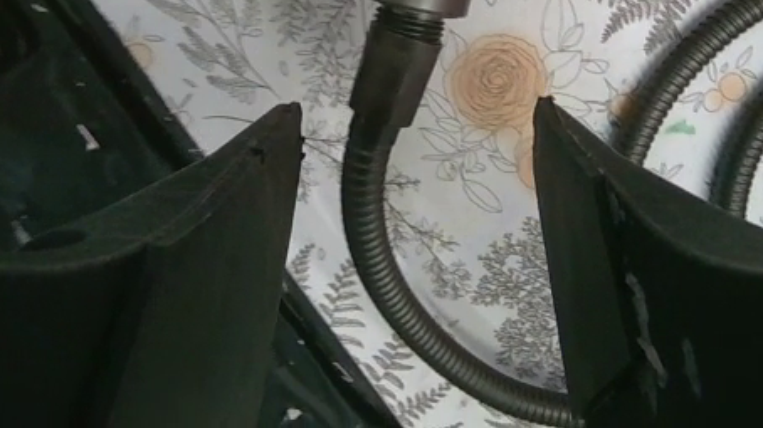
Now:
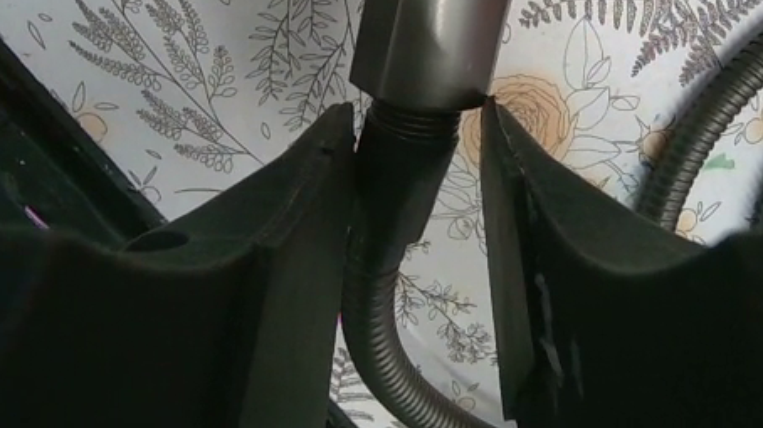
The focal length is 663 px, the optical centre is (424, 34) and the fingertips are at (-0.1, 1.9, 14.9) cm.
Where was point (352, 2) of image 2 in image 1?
out of view
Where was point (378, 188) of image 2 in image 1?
[377, 77]
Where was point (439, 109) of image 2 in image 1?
[427, 11]
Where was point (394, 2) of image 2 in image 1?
out of view
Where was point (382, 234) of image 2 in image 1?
[378, 116]
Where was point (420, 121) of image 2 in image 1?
[414, 23]
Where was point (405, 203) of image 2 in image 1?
[399, 89]
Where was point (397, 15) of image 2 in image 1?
out of view
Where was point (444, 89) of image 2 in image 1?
out of view
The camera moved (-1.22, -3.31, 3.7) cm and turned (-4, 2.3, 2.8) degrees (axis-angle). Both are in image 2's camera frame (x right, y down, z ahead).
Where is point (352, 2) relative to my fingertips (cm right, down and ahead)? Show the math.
Same point in image 1: out of view, so can't triangulate
Depth by eye: about 20.8 cm
Right of the camera = (x - centre x) * depth / focal length = (352 - 424) * 20.8 / 663 = -2.3 cm
Down from the camera = (y - centre y) * depth / focal length = (2 - 34) * 20.8 / 663 = -1.0 cm
Offset = (right, down, depth) - fingertips = (-2.3, -1.0, 20.8) - (-0.1, 1.9, 14.9) = (-2.2, -2.9, 5.9) cm
Between the fingers? no
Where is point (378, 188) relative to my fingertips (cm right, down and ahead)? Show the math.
Same point in image 1: (377, 77)
Lens distortion: small
With the camera's turn undone = (377, 77) rotated by (4, -2.3, -2.8) degrees = (351, 34)
Shift in y = 34 - 188 = -154 px
Pixels from centre = 34 - 34 = 0 px
Depth = (focal length * move down - pixels from centre * move ahead) / shift = (663 * (-3.31) - 0 * 3.7) / (-154) = (-2194.53 - 0) / (-154) = -2194.53 / (-154) = 14.3 cm
Right of the camera = (x - centre x) * depth / focal length = (378 - 424) * 14.3 / 663 = -1.0 cm
Down from the camera = (y - centre y) * depth / focal length = (188 - 34) * 14.3 / 663 = 3.3 cm
Offset = (right, down, depth) - fingertips = (-1.0, 3.3, 14.3) - (-0.1, 1.9, 14.9) = (-0.9, 1.4, -0.6) cm
Between the fingers? yes
